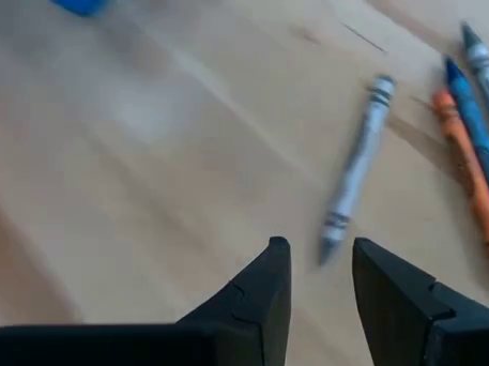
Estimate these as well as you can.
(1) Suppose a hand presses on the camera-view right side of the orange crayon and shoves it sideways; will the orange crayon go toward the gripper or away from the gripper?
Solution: toward the gripper
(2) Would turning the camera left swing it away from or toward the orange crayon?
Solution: away from
